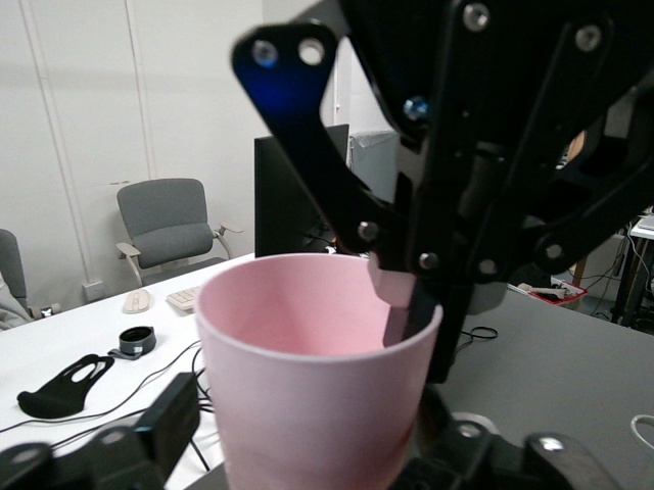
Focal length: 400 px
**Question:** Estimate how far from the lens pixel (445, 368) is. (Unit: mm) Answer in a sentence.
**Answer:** The estimated depth of pixel (445, 368) from the camera is 133 millimetres.

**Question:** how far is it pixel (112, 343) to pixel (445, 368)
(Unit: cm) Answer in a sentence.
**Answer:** From pixel (112, 343) to pixel (445, 368) it is 95.7 centimetres.

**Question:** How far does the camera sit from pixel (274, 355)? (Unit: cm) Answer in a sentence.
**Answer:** In camera coordinates, pixel (274, 355) has a depth of 8.8 centimetres.

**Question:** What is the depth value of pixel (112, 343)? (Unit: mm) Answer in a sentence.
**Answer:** The distance from the camera to pixel (112, 343) is 904 millimetres.

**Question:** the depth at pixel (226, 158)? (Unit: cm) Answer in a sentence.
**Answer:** Relative to the camera, pixel (226, 158) sits at a depth of 246.3 centimetres.

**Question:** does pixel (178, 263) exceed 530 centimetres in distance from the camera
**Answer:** No

